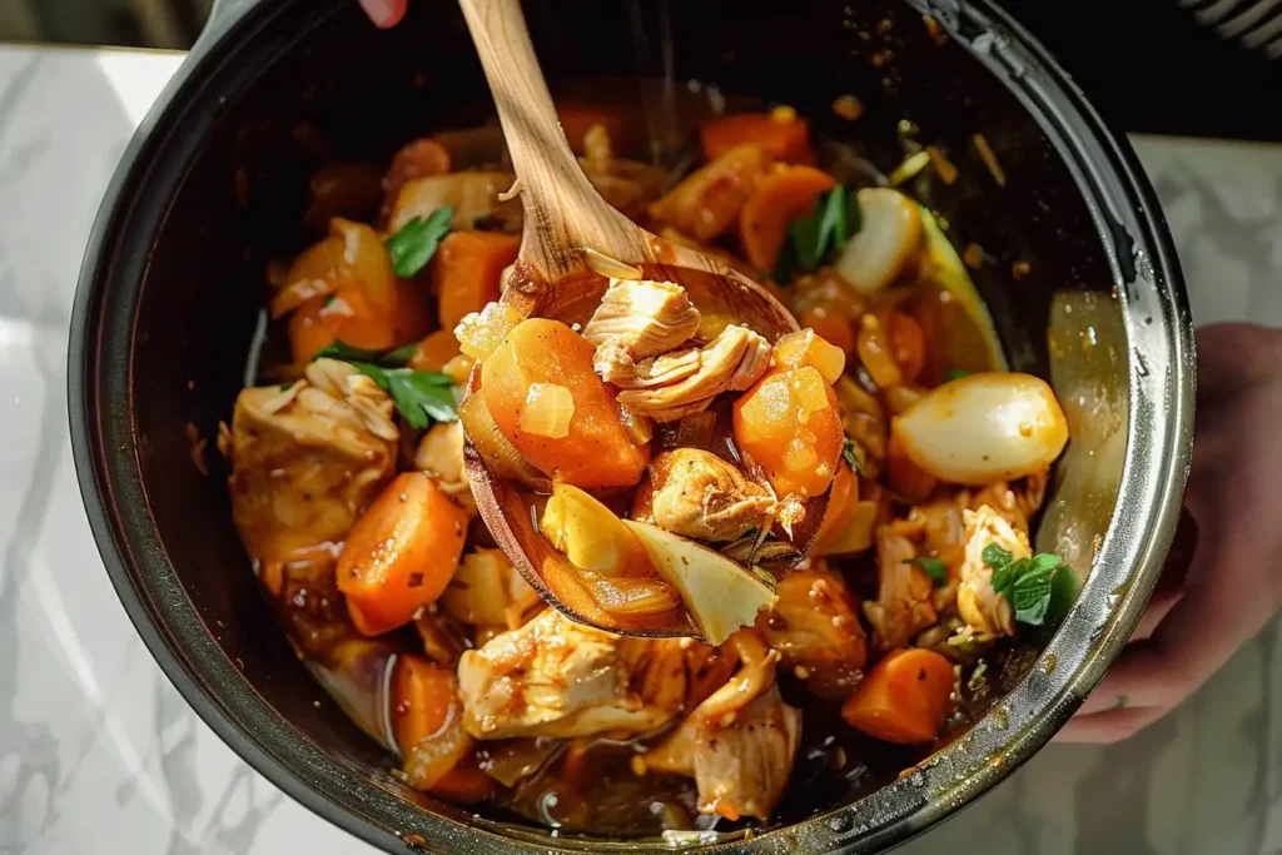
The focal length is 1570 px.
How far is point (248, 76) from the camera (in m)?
0.331
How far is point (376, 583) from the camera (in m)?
0.343
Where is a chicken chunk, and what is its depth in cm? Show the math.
Position in the image: (570, 681)
Edges: (460, 686), (685, 679)
Span in pixels = √((685 − 460)² + (686 − 679)²) = 225 px
True span ≈ 4.9 cm
Distance from the camera = focal length × true span ÷ span in pixels = 1570 × 4.9 ÷ 225 = 34.2 cm
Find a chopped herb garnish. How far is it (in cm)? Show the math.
Position in the image: (402, 382)
Edges: (333, 342), (458, 416)
Span in pixels = √((458 − 333)² + (416 − 342)²) = 145 px
True span ≈ 3.3 cm
Distance from the camera = focal length × true span ÷ span in pixels = 1570 × 3.3 ÷ 145 = 35.7 cm
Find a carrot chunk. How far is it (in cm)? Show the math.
Position in the image: (401, 552)
Edges: (361, 631), (435, 482)
Span in pixels = √((435 − 361)² + (631 − 482)²) = 166 px
True span ≈ 3.7 cm
Distance from the camera = focal length × true span ÷ span in pixels = 1570 × 3.7 ÷ 166 = 35.0 cm
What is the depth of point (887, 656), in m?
0.352
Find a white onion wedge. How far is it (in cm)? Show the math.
Position in the image: (983, 428)
Edges: (899, 437), (1066, 421)
Span in pixels = √((1066 − 899)² + (437 − 421)²) = 168 px
True span ≈ 3.8 cm
Distance from the camera = focal length × true span ÷ span in pixels = 1570 × 3.8 ÷ 168 = 35.5 cm
